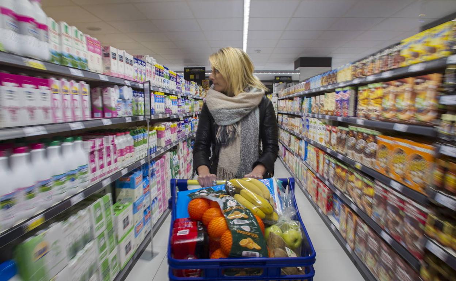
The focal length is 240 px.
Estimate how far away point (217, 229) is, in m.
0.792
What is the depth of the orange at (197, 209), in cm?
93.2
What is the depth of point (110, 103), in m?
1.990
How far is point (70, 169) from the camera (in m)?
1.446
